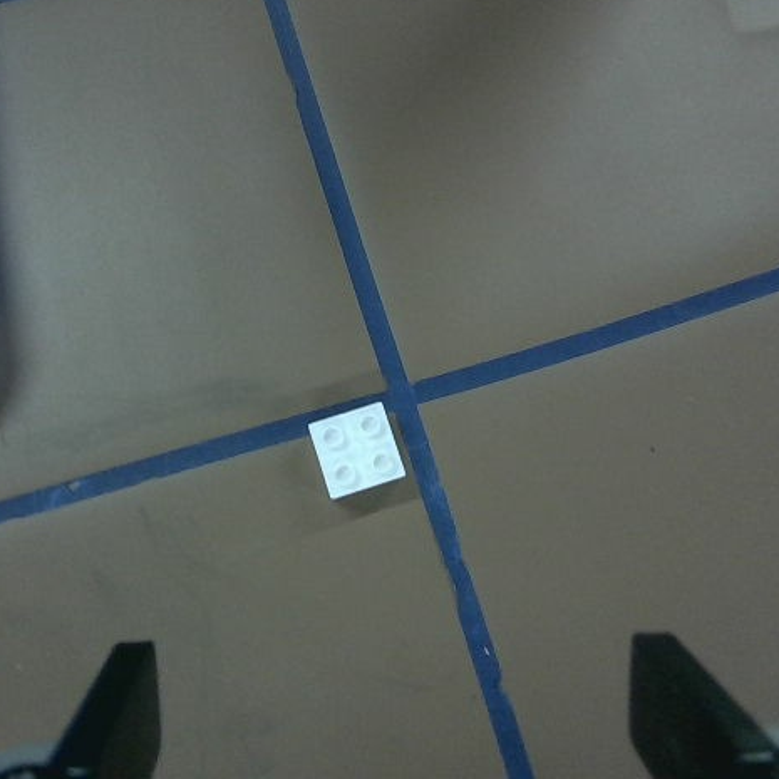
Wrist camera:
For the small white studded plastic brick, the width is 0.030 m.
